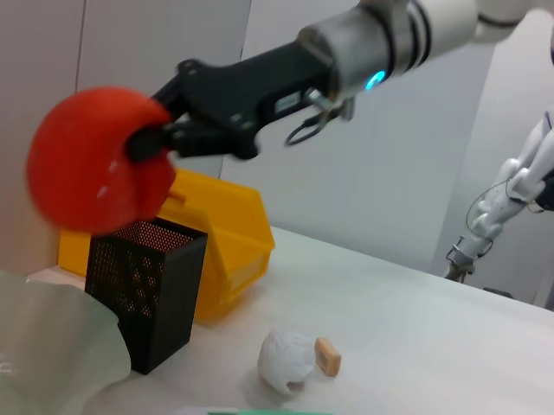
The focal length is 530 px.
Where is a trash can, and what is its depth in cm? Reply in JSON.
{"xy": [226, 234], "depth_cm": 64.5}
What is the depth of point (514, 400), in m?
0.52
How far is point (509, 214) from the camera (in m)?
1.89
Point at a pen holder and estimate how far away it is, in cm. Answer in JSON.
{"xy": [148, 286], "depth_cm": 42.0}
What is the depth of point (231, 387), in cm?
44.5
